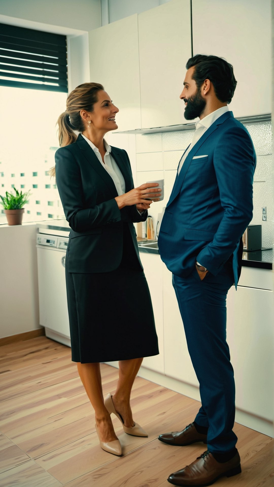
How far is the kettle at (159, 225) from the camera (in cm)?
187.9
